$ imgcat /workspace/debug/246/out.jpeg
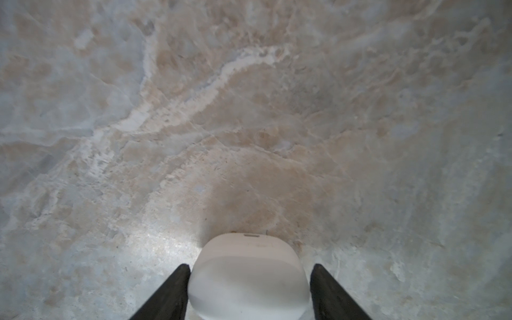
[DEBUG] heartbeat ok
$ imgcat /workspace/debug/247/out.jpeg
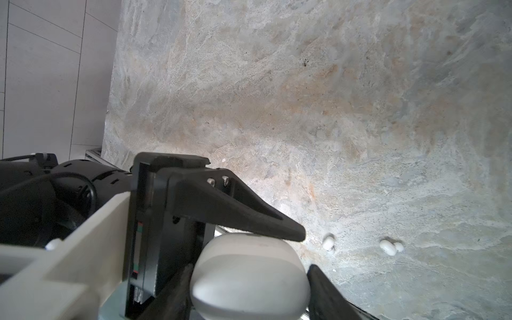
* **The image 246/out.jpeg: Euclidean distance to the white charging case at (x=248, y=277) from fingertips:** 0.017 m
